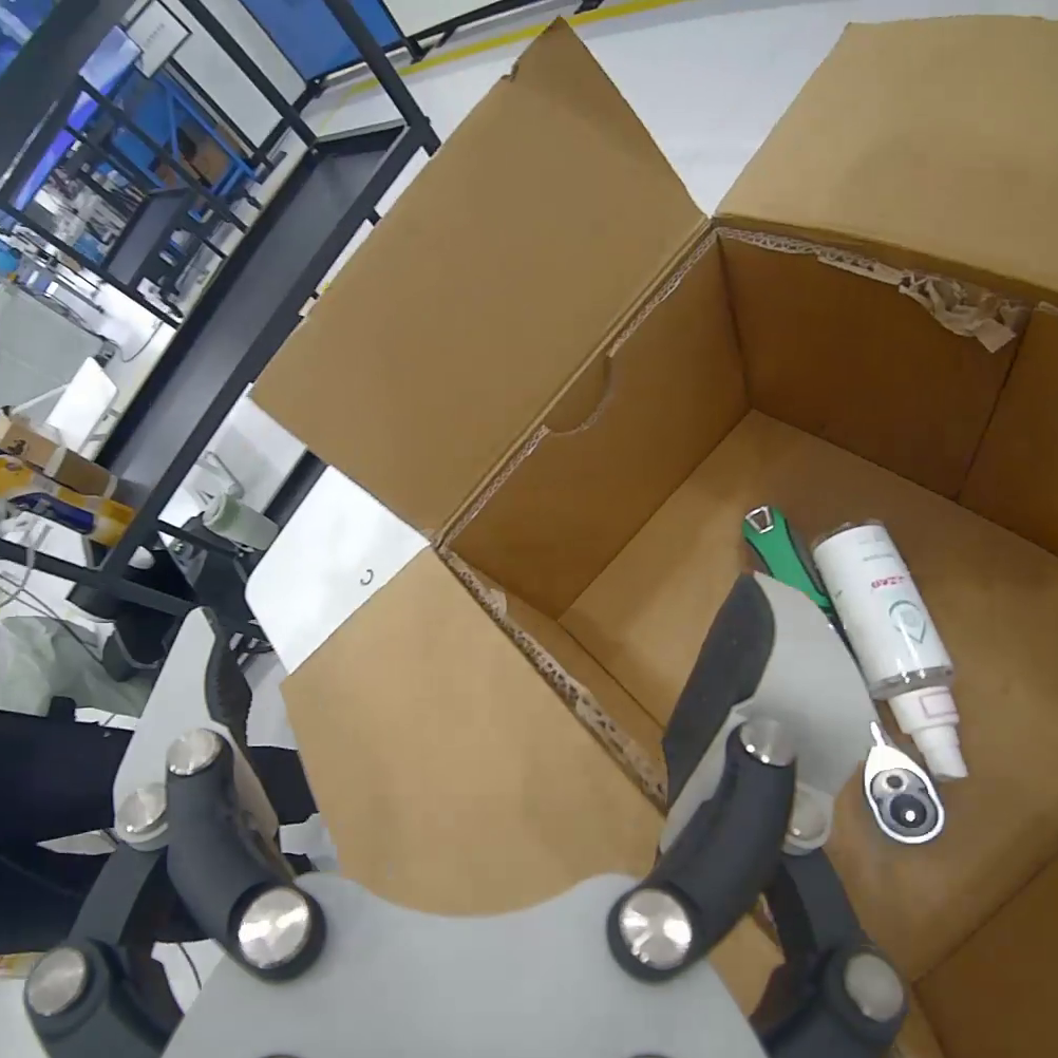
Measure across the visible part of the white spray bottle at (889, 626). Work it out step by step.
Real size: about 13.9 cm
Opposite edges: (845, 525), (956, 779)
Size in the image = sqrt((956 - 845)^2 + (779 - 525)^2) = 277 px
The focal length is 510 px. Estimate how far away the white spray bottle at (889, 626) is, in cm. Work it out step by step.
Depth = focal length * real size / size in the image = 510 * 13.9 / 277 = 25.6 cm
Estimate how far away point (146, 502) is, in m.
0.66
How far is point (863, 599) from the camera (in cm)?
27.4
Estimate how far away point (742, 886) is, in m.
0.06
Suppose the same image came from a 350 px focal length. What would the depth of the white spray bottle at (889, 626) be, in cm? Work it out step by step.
Depth = focal length * real size / size in the image = 350 * 13.9 / 277 = 17.6 cm
